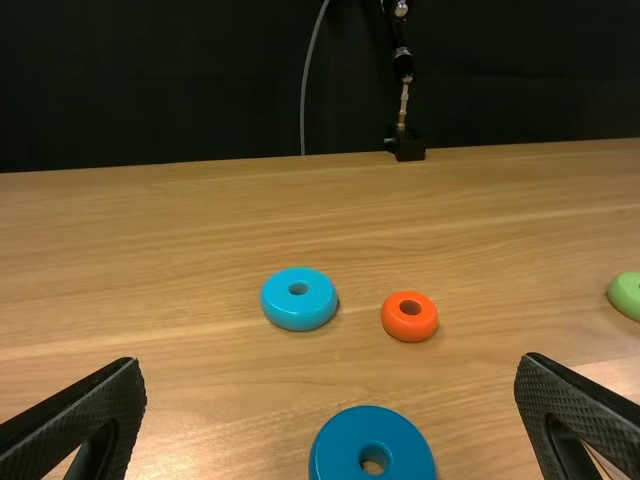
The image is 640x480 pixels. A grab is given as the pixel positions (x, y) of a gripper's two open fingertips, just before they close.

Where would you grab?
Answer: [[366, 313], [450, 331]]

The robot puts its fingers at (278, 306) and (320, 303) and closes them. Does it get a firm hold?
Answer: No

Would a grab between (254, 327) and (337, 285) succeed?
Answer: Yes

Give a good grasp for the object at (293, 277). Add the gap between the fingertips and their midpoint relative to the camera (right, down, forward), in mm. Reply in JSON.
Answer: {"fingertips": [[248, 306], [349, 303]], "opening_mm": 81, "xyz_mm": [-20, 54, 319]}

